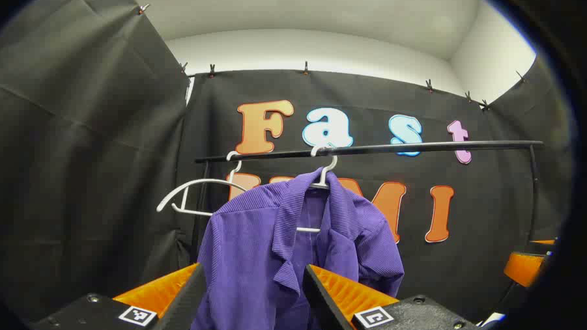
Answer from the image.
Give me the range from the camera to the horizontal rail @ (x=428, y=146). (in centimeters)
33.9 centimetres

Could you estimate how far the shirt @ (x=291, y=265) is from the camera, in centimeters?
31.6 centimetres

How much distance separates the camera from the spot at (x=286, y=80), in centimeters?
104.0 centimetres

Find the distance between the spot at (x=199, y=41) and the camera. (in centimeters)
177.8 centimetres

